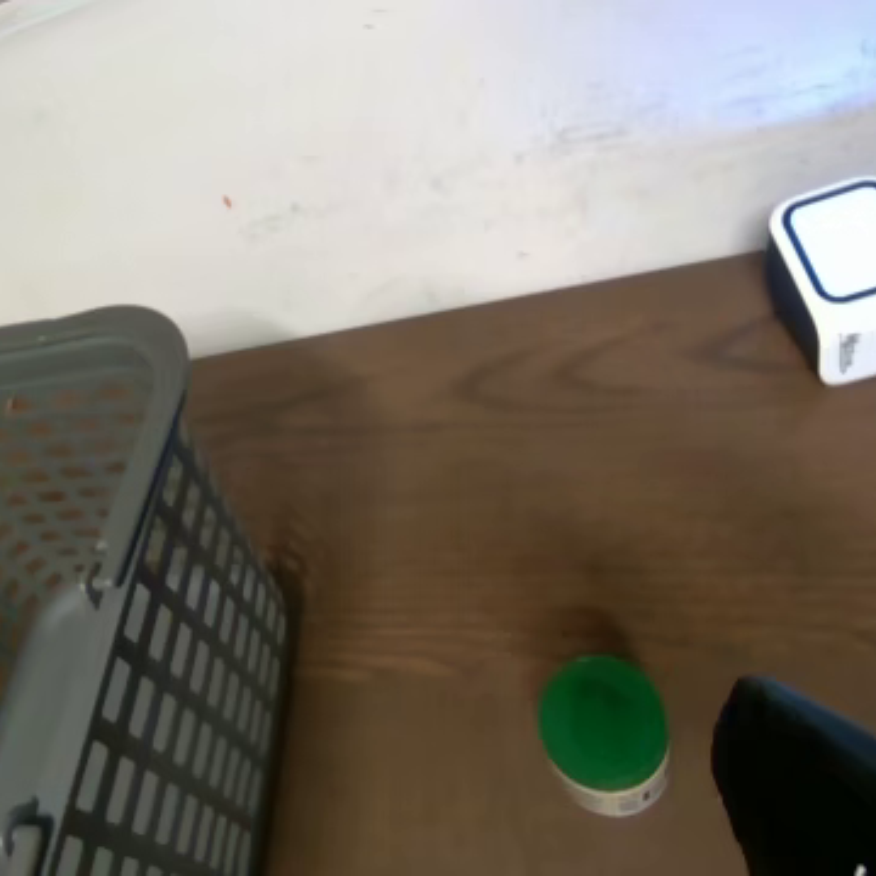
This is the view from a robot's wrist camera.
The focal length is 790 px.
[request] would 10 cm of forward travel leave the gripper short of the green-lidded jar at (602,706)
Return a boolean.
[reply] True
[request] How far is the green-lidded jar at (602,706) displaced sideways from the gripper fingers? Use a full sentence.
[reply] To line the gripper up with the green-lidded jar at (602,706), it needs to move 14.2 cm right.
